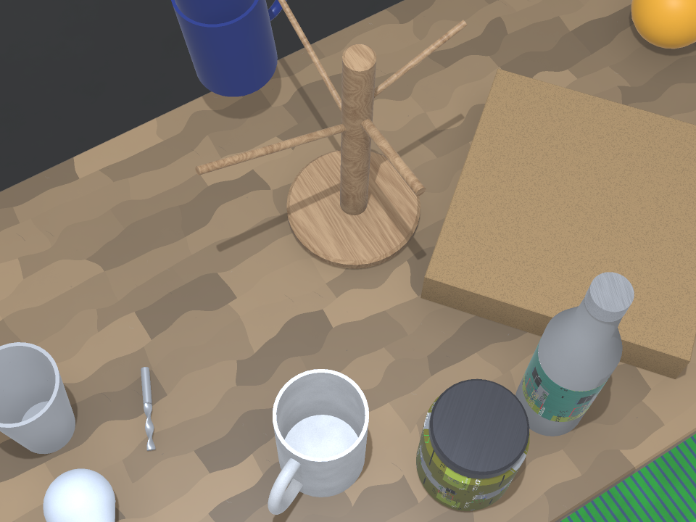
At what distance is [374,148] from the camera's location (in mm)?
1038

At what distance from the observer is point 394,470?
89.3cm

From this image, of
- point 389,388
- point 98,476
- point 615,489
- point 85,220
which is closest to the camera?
point 98,476

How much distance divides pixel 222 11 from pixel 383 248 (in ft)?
0.888

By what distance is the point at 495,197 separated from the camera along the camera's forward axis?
963 mm

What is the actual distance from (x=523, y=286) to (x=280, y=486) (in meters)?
0.282

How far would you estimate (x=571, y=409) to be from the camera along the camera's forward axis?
0.846 meters

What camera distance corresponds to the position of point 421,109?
41.73 inches

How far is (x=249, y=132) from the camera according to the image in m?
1.045

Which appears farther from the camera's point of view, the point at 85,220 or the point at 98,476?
the point at 85,220

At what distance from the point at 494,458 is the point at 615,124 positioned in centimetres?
37.8

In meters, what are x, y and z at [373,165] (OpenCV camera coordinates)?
(0.024, -0.092, 1.013)

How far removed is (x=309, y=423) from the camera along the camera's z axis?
0.907m

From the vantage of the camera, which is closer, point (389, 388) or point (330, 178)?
point (389, 388)

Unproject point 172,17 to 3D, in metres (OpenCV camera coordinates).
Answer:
(-0.202, -0.281, 1.214)

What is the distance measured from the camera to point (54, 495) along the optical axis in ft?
2.715

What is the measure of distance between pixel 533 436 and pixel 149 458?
0.329 meters
